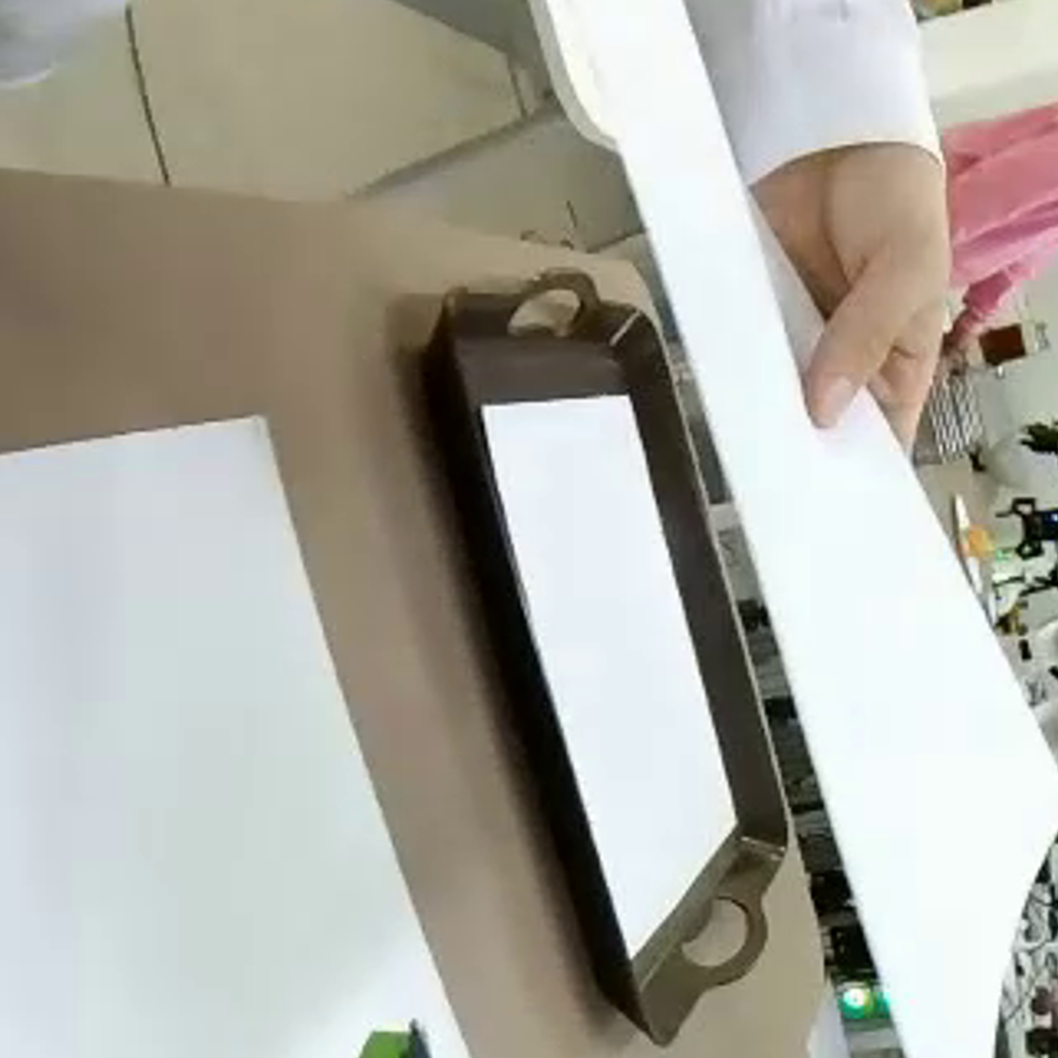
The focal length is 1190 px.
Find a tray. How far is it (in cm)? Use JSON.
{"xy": [512, 351], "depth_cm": 61.9}
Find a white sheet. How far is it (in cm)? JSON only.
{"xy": [153, 904], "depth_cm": 33.0}
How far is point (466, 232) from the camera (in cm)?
60.8
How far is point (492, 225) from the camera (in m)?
2.559
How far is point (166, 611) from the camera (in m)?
0.360
